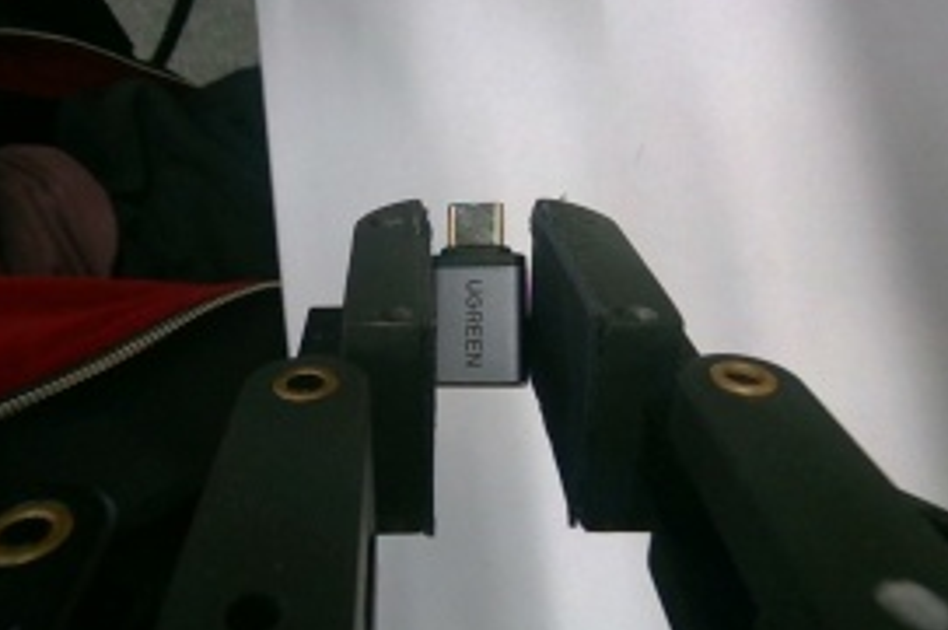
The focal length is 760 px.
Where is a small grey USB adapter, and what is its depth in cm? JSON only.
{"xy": [474, 267], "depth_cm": 9.4}
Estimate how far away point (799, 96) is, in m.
0.243
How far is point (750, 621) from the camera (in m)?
0.060
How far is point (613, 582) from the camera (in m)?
0.225
